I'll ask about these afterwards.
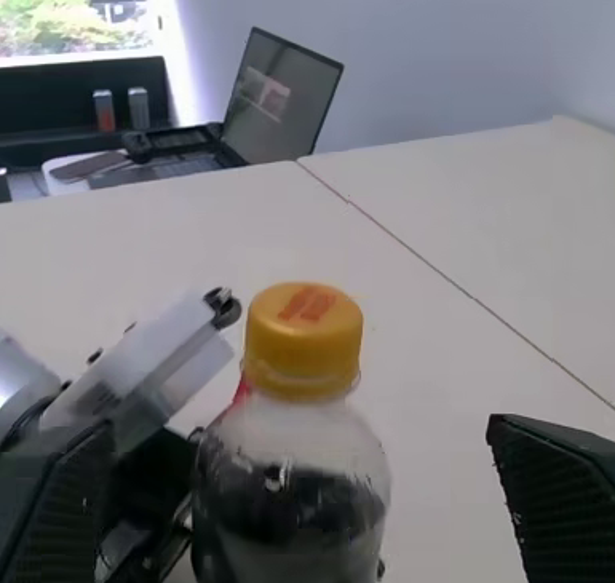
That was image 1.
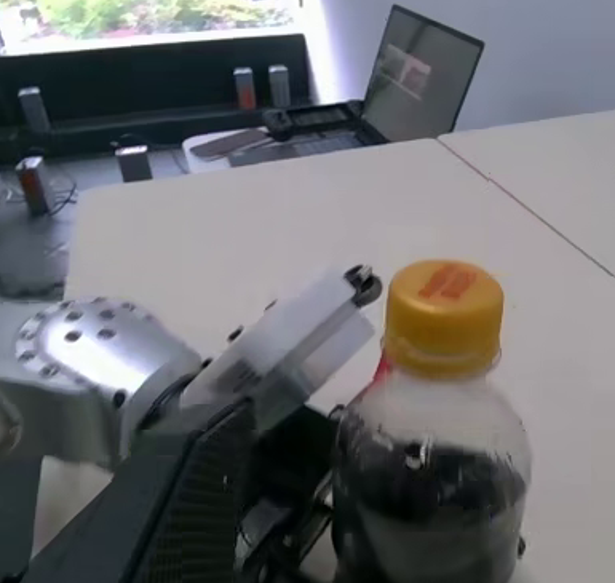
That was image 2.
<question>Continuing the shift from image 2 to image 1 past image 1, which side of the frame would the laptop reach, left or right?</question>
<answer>Left.</answer>
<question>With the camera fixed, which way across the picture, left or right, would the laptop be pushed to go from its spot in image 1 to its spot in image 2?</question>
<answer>Right.</answer>
